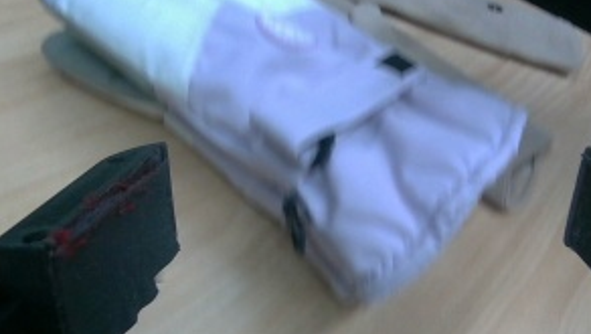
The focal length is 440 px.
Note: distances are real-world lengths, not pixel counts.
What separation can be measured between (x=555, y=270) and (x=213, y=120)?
18.2 centimetres

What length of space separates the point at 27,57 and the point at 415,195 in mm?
255

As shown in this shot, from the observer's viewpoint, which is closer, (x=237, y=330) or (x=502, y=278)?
(x=237, y=330)

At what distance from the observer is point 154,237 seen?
0.276ft

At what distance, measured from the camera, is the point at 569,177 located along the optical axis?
0.258 m

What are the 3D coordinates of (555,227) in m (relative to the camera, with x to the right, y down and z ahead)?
(0.143, 0.033, 0.231)

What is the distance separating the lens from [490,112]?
0.588 ft

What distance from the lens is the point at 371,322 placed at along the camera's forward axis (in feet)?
0.615

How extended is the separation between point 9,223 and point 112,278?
16.3cm

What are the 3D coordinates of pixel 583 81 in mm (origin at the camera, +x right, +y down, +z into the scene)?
(231, -68, 331)

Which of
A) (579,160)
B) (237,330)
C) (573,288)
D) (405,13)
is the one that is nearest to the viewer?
(237,330)

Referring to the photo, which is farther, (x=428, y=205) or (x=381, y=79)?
(x=381, y=79)

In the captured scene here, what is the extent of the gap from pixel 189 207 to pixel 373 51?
0.382ft

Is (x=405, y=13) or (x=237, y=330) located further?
(x=405, y=13)

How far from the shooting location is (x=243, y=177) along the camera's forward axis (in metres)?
0.208

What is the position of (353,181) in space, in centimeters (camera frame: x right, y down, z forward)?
(2.1, 0.5, 16.0)

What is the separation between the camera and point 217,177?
232 mm

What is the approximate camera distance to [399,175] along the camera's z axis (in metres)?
0.161

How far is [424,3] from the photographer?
358 mm

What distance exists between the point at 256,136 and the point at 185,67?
47 mm

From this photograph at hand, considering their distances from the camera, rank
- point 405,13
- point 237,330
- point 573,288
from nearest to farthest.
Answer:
point 237,330, point 573,288, point 405,13

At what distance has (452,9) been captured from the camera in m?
0.355

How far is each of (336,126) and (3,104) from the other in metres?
0.198
